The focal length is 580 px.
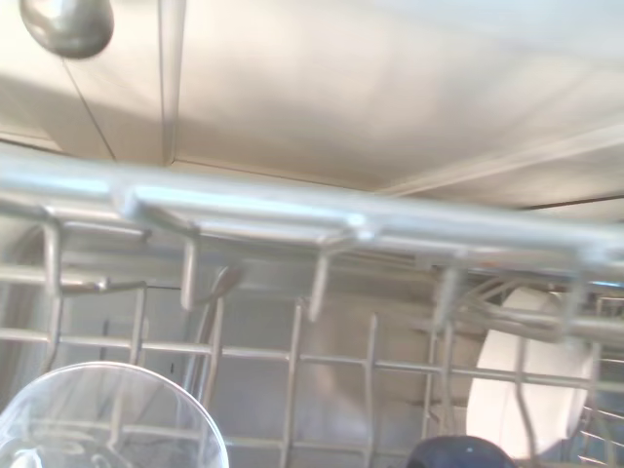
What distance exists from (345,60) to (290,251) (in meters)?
0.181

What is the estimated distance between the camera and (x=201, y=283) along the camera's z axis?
38.3cm

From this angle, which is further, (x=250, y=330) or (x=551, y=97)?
(x=250, y=330)

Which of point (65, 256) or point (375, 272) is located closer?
point (65, 256)

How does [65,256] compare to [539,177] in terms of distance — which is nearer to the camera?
[65,256]

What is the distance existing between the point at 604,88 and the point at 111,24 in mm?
210

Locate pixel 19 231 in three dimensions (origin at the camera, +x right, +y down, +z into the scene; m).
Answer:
(-0.154, -0.003, 0.302)

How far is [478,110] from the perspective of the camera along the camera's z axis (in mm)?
331

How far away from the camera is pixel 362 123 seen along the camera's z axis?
0.392 metres

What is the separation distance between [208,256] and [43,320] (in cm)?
10.3

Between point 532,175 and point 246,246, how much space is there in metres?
0.222

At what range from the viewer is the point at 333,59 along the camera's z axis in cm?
27.8

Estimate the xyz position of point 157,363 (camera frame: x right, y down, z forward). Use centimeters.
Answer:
(-10.0, 7.7, 35.9)

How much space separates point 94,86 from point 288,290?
7.71 inches

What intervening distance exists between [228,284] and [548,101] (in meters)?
0.231

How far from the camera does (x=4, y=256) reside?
0.299 meters

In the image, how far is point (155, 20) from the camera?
24.3 cm

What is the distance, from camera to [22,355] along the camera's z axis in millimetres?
310

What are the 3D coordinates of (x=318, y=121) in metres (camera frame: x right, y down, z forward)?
(-0.002, -0.079, 0.400)

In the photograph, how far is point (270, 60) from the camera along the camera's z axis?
0.949ft

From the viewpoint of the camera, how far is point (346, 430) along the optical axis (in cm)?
56.8
